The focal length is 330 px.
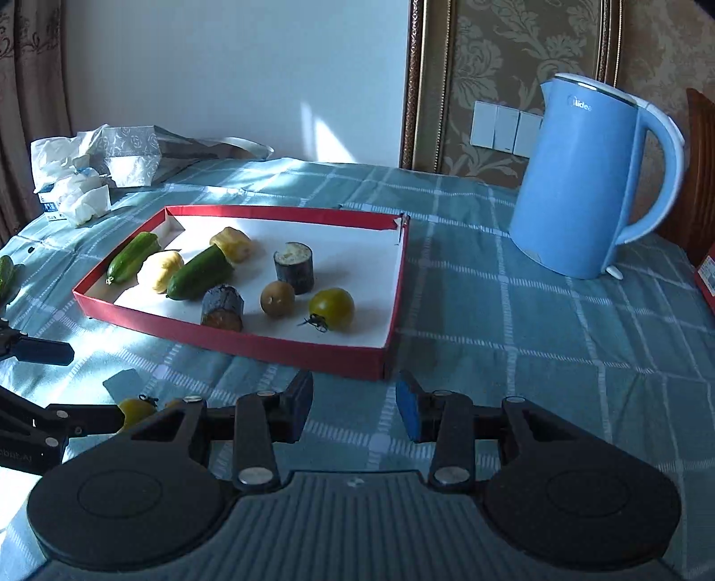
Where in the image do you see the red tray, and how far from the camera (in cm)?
(250,344), 23.1 cm

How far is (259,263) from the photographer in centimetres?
33.7

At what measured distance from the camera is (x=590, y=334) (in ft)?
0.890

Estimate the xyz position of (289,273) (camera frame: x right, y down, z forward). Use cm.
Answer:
(-5.6, -2.1, 28.5)

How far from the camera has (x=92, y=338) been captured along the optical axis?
25.2 cm

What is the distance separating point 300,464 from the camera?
187 mm

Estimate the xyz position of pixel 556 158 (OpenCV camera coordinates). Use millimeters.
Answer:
(231, -158, 308)

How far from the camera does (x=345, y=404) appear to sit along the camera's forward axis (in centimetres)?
22.2

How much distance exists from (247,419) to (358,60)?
72.3cm

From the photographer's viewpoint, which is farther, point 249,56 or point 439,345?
point 249,56

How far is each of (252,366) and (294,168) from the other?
0.427m

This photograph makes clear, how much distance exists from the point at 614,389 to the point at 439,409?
239 mm

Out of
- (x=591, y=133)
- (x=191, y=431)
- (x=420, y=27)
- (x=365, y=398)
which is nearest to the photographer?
(x=191, y=431)

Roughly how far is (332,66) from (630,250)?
2.226 ft

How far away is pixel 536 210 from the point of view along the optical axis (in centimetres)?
34.9

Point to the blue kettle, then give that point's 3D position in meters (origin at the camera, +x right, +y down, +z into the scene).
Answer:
(576,188), at (0.247, -0.121, 0.299)

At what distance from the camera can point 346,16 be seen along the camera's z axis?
50.9 cm

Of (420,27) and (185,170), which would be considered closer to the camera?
(420,27)

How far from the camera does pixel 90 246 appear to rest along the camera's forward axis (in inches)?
14.96
